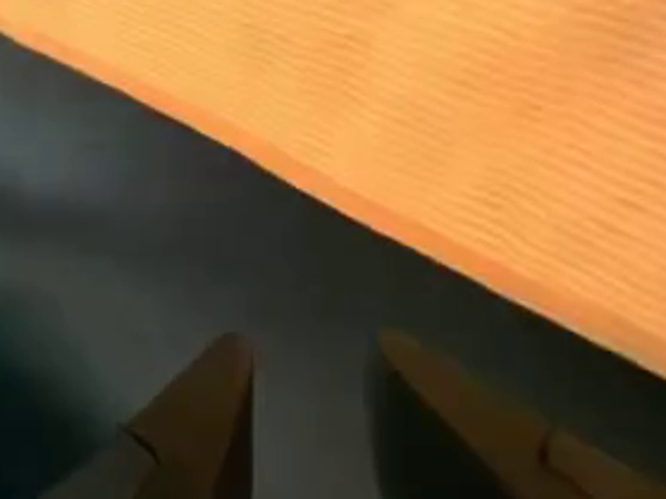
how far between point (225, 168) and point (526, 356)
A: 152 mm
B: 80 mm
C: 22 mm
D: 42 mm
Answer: B
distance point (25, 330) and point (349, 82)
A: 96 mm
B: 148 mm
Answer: B
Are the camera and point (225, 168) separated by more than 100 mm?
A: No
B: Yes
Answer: B
